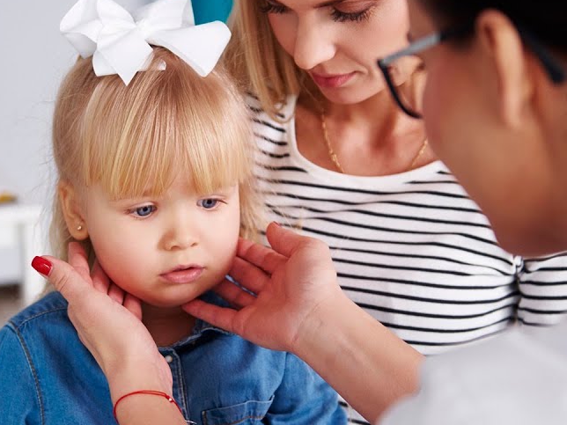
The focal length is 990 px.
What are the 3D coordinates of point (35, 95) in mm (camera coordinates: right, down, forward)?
(-1038, -492, 4085)

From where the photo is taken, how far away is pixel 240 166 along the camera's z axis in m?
1.32

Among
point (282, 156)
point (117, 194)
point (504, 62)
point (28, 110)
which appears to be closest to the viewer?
point (504, 62)

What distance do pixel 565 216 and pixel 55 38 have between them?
3.55m

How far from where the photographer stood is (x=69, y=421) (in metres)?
1.22

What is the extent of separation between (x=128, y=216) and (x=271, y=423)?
0.34 meters

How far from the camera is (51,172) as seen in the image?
4.69ft

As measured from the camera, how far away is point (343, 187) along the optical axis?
4.83 feet

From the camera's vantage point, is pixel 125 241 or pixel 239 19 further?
pixel 239 19

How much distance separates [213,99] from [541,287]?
1.67 feet

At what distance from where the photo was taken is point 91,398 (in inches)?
49.6

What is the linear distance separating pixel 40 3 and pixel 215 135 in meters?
2.99

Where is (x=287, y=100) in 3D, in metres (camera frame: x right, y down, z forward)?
(0.01, -0.18, 1.58)

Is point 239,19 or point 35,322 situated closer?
point 35,322

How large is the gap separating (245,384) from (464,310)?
32 centimetres

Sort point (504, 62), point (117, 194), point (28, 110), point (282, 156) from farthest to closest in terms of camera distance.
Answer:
point (28, 110) → point (282, 156) → point (117, 194) → point (504, 62)

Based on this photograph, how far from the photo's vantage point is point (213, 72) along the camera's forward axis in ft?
4.42

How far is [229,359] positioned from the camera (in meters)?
1.32

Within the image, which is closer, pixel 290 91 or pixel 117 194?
pixel 117 194

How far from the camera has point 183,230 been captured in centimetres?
124

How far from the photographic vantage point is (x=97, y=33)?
49.2 inches

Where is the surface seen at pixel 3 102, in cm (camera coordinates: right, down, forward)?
(-117, -46, 406)

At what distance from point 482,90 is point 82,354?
70cm
